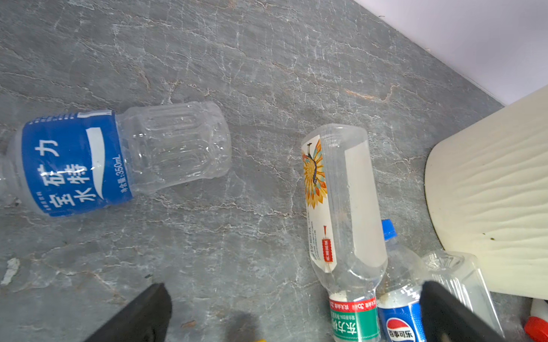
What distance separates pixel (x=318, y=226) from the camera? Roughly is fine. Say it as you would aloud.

twenty-two centimetres

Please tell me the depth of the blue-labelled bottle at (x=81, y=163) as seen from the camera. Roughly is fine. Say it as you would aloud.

sixteen centimetres

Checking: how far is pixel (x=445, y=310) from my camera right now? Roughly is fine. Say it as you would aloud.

eight centimetres

